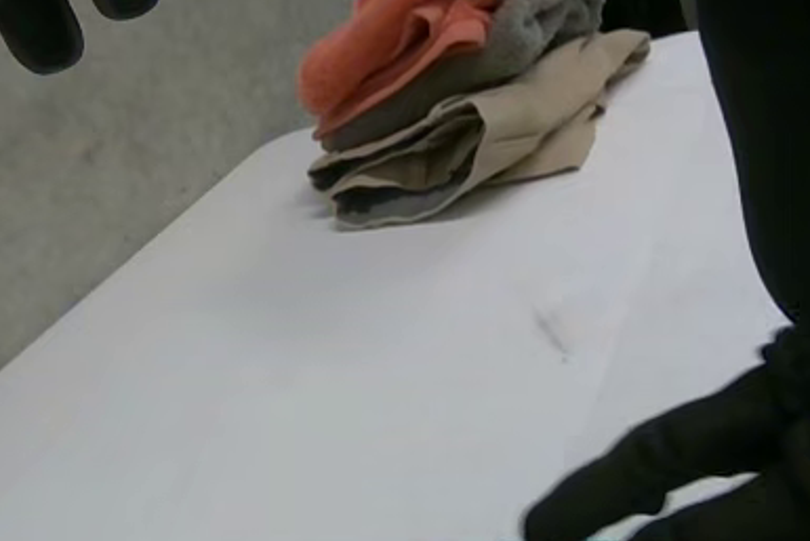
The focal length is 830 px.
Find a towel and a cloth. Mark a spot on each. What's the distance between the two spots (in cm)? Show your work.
Towel: at (522, 129), depth ≈ 54.7 cm
Cloth: at (426, 7), depth ≈ 54.9 cm
Difference across the image ≈ 10.3 cm
Depth difference = 54.9 - 54.7 = 0.2 cm
Total distance = √(difference across the image² + depth difference²) = √(10.3² + 0.2²) = 10.3 cm
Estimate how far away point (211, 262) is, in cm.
71.3
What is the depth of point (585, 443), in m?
0.338
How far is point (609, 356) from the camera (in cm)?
38.1
